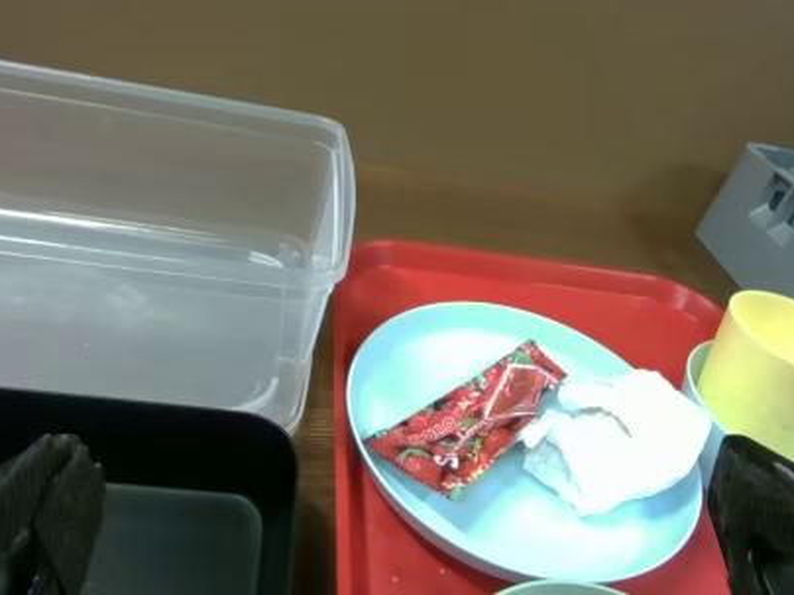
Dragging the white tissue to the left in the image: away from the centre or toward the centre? Toward the centre
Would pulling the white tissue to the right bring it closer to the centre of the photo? No
